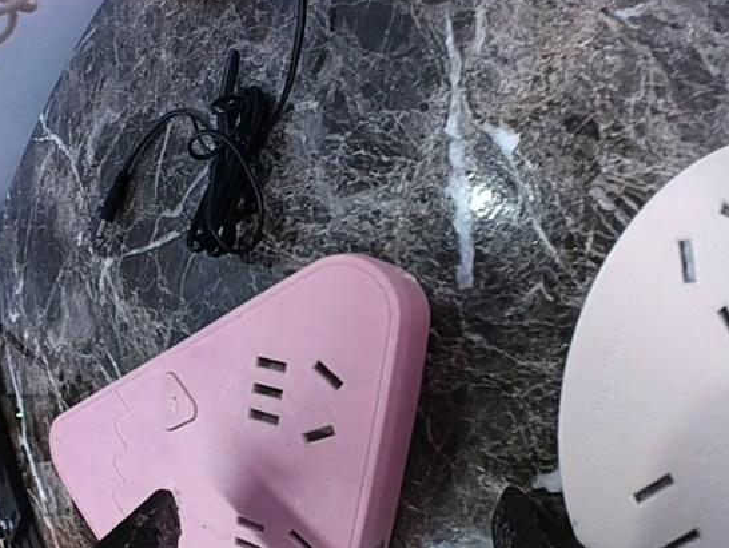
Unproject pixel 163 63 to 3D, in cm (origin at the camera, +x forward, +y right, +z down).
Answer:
(20.9, -10.5, -11.2)

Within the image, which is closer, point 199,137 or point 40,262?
point 199,137

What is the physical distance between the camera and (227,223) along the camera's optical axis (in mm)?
150

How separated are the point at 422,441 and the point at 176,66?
0.203 meters

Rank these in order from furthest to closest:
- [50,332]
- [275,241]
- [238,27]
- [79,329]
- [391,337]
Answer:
[50,332], [79,329], [238,27], [275,241], [391,337]

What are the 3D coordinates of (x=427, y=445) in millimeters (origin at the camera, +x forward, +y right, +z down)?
(116, 17, 46)

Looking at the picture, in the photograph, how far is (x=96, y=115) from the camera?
0.794ft

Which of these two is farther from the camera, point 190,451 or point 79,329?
point 79,329

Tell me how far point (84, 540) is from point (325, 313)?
0.235 meters

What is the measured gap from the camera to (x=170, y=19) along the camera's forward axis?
0.215 m

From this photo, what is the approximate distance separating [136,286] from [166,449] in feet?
0.343

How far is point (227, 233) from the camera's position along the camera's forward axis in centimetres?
15.0

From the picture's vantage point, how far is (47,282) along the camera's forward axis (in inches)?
9.78

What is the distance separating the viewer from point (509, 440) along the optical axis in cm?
10.6

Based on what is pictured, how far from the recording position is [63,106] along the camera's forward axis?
0.282 meters

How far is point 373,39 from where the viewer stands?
14.2 centimetres

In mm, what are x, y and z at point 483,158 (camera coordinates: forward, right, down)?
(119, 33, -31)

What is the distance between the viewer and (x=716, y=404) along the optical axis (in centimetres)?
6.1

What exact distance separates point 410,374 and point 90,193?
22.3 centimetres

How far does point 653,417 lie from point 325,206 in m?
0.109

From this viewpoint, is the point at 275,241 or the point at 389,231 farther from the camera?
the point at 275,241

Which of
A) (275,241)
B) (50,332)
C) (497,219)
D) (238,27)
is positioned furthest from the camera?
(50,332)
